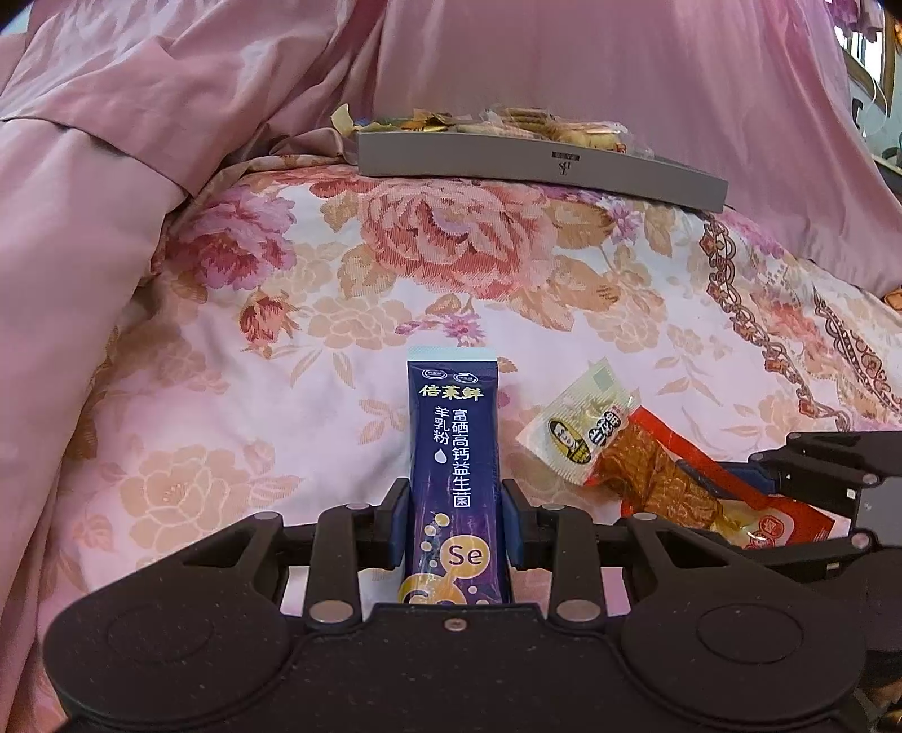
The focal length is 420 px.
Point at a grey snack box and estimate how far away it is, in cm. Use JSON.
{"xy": [540, 164], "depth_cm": 29.6}
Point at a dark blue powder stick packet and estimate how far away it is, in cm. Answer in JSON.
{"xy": [454, 451], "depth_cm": 14.8}
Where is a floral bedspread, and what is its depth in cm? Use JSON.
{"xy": [451, 254], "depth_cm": 29.5}
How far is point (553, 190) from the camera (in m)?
0.307
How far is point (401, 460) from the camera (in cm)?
18.6
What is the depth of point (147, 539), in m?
0.130
